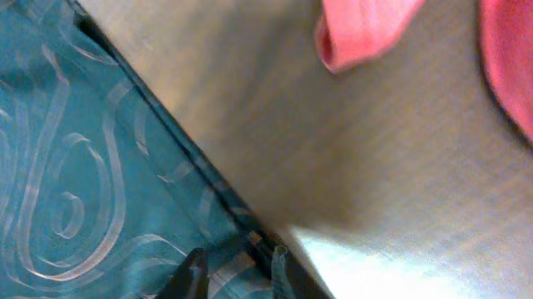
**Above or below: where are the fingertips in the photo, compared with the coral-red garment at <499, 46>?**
below

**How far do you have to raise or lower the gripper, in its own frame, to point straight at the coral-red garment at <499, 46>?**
up: 2.6 inches

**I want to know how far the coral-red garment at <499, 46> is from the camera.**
roughly 3.9 inches

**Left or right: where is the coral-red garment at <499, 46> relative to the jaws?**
right

